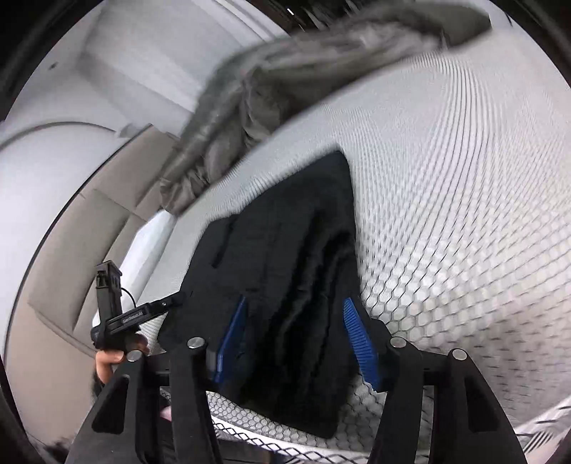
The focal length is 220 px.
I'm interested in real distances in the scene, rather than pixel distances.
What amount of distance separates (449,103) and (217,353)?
13.13 inches

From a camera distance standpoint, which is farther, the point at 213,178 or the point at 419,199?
the point at 213,178

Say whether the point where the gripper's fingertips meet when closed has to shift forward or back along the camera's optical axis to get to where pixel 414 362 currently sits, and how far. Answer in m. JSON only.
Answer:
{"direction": "back", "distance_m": 0.072}

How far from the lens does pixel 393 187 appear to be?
17.6cm

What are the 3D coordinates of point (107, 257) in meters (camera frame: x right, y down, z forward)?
(-1.107, 0.091, 0.971)

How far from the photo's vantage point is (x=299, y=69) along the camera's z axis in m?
0.471

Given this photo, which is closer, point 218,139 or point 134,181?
point 218,139

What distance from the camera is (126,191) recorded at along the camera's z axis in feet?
3.993

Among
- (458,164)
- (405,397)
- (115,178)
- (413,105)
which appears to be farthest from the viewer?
(115,178)

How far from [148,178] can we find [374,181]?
5.783ft

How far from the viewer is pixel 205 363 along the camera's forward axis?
0.066 m

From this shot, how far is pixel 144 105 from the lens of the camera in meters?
1.367

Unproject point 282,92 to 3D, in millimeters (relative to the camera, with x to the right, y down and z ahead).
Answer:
(-29, -460, 558)

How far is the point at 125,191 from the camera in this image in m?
1.210

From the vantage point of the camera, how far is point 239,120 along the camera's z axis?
2.006ft

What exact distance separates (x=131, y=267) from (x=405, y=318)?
100.7 centimetres

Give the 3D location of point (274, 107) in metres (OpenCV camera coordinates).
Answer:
(-0.055, -0.424, 0.596)

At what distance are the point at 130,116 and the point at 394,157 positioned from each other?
2.279m

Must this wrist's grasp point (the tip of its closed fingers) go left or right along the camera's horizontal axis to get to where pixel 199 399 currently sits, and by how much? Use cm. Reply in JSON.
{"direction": "left", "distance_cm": 2.7}

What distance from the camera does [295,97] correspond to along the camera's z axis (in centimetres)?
57.8

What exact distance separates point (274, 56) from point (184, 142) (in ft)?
1.381

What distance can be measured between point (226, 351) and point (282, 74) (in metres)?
0.664

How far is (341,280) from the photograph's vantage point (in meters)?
0.152

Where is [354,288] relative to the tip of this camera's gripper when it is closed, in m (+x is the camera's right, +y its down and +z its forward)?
(0.041, -0.006, 0.014)

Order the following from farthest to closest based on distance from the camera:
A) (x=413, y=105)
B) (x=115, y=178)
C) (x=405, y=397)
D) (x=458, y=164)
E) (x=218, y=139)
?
1. (x=115, y=178)
2. (x=218, y=139)
3. (x=413, y=105)
4. (x=458, y=164)
5. (x=405, y=397)

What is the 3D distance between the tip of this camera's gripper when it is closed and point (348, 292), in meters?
0.040

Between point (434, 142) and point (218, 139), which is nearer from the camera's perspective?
point (434, 142)
